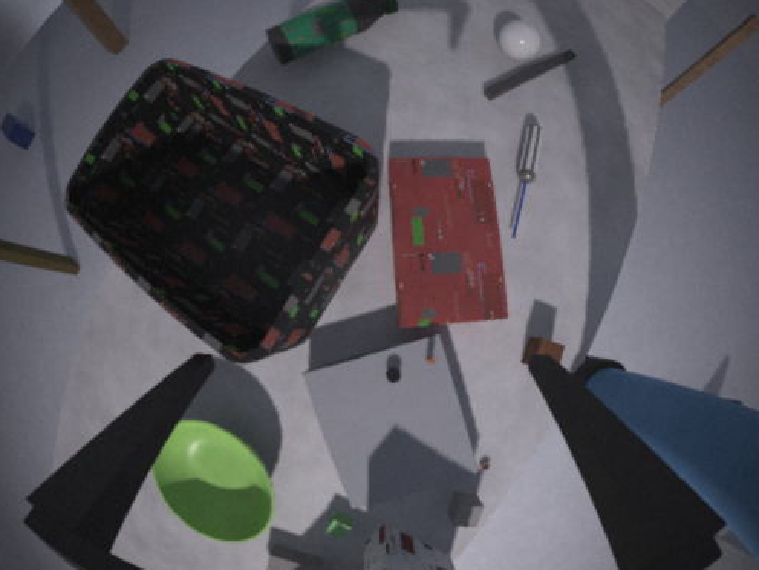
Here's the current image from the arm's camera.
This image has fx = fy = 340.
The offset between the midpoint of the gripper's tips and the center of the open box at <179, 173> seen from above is 19.0 centimeters.
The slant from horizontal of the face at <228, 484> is 0°.
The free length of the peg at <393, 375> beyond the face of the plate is 0.8 centimeters.
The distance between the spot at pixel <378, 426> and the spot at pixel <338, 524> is 12.6 centimeters.
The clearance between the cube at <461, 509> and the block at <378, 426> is 3.2 centimeters.
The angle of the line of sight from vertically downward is 6°.
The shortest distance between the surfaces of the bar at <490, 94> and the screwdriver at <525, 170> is 5.5 centimeters.
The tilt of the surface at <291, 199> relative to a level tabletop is 0°.
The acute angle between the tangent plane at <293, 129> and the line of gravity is 0°.
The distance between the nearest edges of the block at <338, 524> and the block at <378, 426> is 2.9 centimeters.
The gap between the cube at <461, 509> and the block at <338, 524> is 10.3 centimeters.
